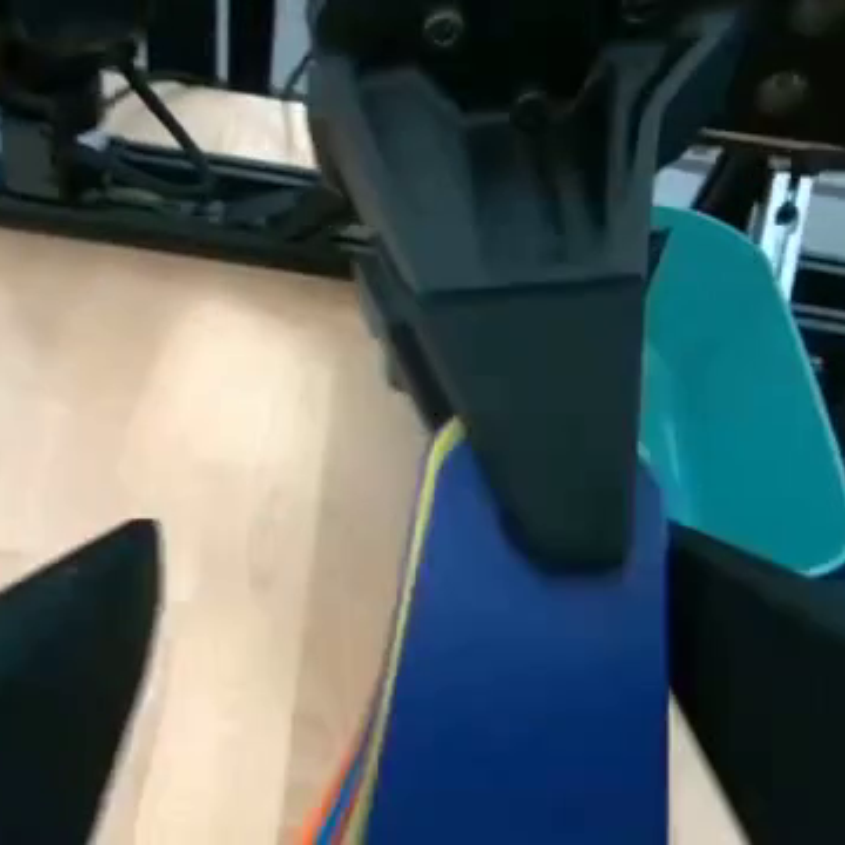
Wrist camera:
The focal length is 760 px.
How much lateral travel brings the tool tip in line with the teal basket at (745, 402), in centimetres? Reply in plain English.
Lining my fingers up with the teal basket at (745, 402) takes a sideways move of 17.6 cm to the right.
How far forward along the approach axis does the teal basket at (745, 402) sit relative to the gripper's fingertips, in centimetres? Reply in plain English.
Along the tool axis, the teal basket at (745, 402) sits beyond the tool tip by 22.7 cm.
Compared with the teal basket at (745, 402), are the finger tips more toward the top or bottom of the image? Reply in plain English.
The finger tips are nearer the bottom of the image than the teal basket at (745, 402).
